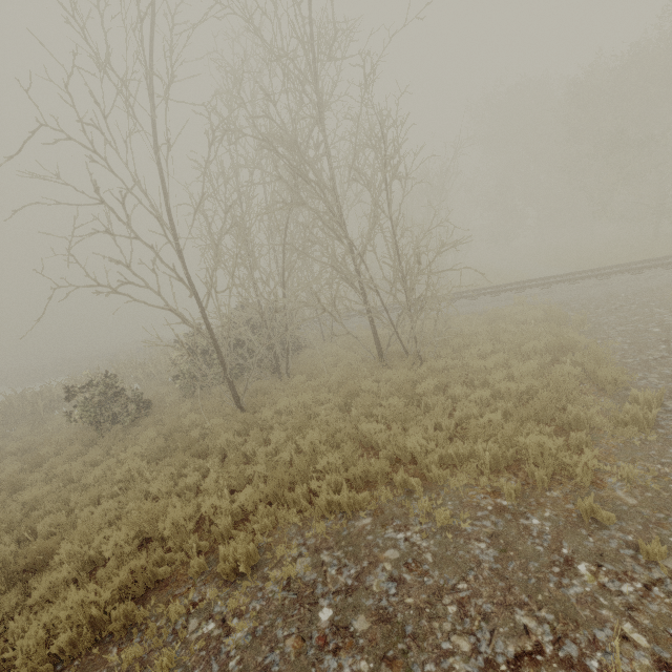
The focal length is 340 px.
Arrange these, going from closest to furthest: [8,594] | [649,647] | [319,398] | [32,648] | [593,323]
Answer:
[649,647] < [32,648] < [8,594] < [319,398] < [593,323]

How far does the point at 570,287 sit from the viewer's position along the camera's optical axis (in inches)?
562

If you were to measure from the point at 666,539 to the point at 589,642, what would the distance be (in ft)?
5.53

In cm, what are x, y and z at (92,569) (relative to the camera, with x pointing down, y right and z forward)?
(401, -417, 577)

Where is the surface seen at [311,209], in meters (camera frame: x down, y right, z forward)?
(-3.96, -0.77, 10.52)

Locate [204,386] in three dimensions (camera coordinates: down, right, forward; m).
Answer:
(2.11, -5.46, 13.92)

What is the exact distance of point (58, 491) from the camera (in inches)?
328

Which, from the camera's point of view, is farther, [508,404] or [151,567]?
[508,404]

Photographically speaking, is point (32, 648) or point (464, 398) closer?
point (32, 648)

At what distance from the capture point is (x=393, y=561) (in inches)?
176

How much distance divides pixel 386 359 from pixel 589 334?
6.23 meters

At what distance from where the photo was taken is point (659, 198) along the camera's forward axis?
2102cm

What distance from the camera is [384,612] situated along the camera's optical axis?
386 centimetres

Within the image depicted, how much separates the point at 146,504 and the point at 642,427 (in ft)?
28.3

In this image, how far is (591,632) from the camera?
10.5 ft

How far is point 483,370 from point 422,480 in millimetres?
4036

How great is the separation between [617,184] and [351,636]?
25.6 metres

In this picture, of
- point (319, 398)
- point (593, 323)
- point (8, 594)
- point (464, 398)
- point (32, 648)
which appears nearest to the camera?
point (32, 648)

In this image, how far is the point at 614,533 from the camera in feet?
13.4

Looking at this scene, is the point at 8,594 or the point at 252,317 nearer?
the point at 8,594

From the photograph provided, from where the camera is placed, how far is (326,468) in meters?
6.40

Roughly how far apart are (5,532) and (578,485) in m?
10.9
